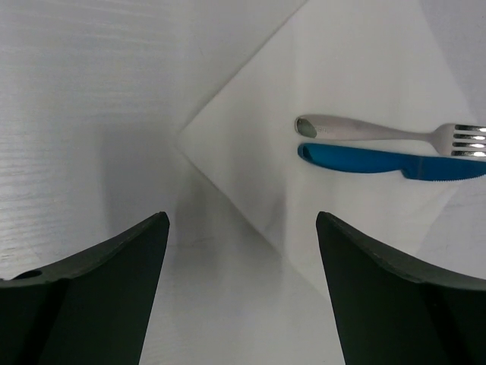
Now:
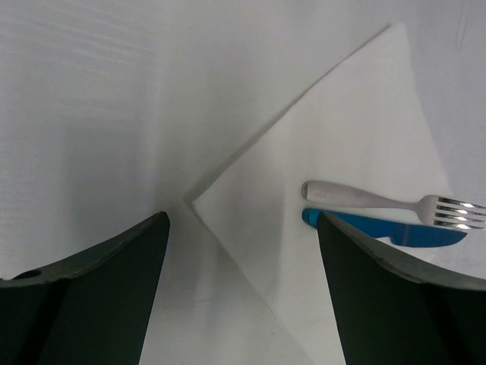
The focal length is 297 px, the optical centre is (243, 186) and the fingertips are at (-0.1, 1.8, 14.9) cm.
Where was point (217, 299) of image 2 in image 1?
[219, 239]
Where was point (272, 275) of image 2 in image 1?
[271, 213]
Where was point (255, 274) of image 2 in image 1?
[254, 213]
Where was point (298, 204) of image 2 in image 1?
[292, 140]
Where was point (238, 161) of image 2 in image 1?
[217, 96]
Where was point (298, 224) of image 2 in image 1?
[295, 161]
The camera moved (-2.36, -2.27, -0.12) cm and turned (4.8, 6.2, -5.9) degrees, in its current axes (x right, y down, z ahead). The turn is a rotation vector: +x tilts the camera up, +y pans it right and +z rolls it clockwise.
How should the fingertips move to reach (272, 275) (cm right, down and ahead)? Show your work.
Match in image 1: (271, 213)
Lens distortion: small
Corrected for the turn = (271, 213) rotated by (-4.8, -6.2, 5.9) degrees = (235, 239)
Shift in x = 235 - 272 = -37 px
Pixels from centre = 235 - 243 = -8 px
Depth = (focal length * move right - pixels from centre * move ahead) / shift = (297 * (-2.36) - (-8) * (-0.12)) / (-37) = (-700.92 - 0.96) / (-37) = -701.88 / (-37) = 19.0 cm
Right of the camera = (x - centre x) * depth / focal length = (272 - 243) * 19.0 / 297 = 1.9 cm
Down from the camera = (y - centre y) * depth / focal length = (275 - 186) * 19.0 / 297 = 5.7 cm
Offset = (right, down, depth) - fingertips = (1.9, 5.7, 19.0) - (-0.1, 1.8, 14.9) = (2.0, 3.9, 4.1) cm
Between the fingers? no
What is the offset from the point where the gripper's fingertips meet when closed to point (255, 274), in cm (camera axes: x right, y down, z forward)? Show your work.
Match in image 1: (254, 213)
Lens distortion: small
Corrected for the turn = (254, 213) rotated by (-4.8, -6.2, 5.9) degrees = (218, 238)
Shift in x = 218 - 255 = -37 px
Pixels from centre = 218 - 243 = -25 px
Depth = (focal length * move right - pixels from centre * move ahead) / shift = (297 * (-2.36) - (-25) * (-0.12)) / (-37) = (-700.92 - 3) / (-37) = -703.92 / (-37) = 19.0 cm
Right of the camera = (x - centre x) * depth / focal length = (255 - 243) * 19.0 / 297 = 0.8 cm
Down from the camera = (y - centre y) * depth / focal length = (274 - 186) * 19.0 / 297 = 5.6 cm
Offset = (right, down, depth) - fingertips = (0.8, 5.6, 19.0) - (-0.1, 1.8, 14.9) = (0.9, 3.8, 4.1) cm
Between the fingers? no
